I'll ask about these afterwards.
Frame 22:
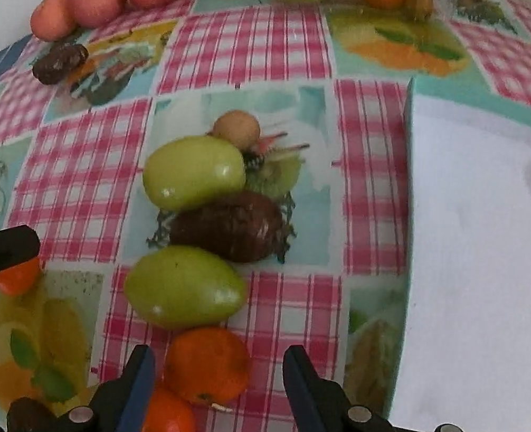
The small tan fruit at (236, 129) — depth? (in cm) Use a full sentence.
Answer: The z-distance from the camera to the small tan fruit at (236, 129) is 16.7 centimetres.
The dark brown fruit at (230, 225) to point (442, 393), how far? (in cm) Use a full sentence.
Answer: The 3D distance between the dark brown fruit at (230, 225) and point (442, 393) comes to 12.3 centimetres.
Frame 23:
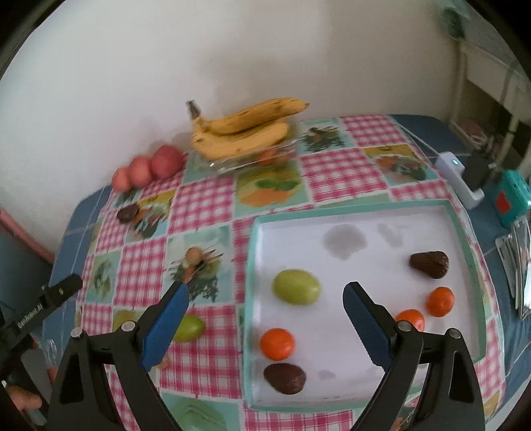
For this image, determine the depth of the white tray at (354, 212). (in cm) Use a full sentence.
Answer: The distance from the camera to the white tray at (354, 212) is 24.5 centimetres.
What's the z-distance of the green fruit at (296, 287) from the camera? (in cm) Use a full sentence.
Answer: Judging by eye, the green fruit at (296, 287) is 19.8 centimetres from the camera.
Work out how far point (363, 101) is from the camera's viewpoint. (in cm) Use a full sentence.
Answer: The camera is separated from point (363, 101) by 37.2 centimetres.
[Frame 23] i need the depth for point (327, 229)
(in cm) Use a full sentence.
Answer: Point (327, 229) sits 26.1 centimetres from the camera.
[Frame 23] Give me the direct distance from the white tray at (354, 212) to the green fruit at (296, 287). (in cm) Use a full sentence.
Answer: The distance of the white tray at (354, 212) from the green fruit at (296, 287) is about 12.5 centimetres.
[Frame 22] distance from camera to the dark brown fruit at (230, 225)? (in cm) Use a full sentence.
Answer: The dark brown fruit at (230, 225) lies at roughly 13.5 centimetres from the camera.
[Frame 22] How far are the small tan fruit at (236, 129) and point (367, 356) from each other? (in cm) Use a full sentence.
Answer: As the crow flies, the small tan fruit at (236, 129) to point (367, 356) is 12.8 centimetres.
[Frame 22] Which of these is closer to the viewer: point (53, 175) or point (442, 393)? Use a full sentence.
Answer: Between point (53, 175) and point (442, 393), the one closer to the camera is point (442, 393).
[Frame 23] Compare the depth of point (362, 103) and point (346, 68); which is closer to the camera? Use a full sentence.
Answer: Depth-wise, of point (362, 103) and point (346, 68), the nearer is point (346, 68).
